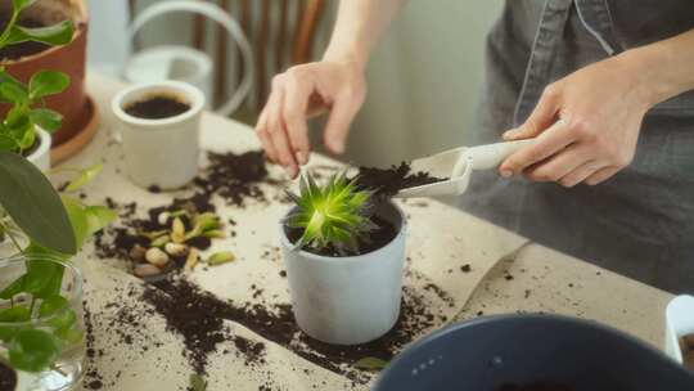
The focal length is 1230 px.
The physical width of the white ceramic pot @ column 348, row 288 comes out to 10.3 cm.
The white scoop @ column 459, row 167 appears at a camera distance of 102.7 cm.
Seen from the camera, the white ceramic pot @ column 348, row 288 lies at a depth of 99.8 cm.
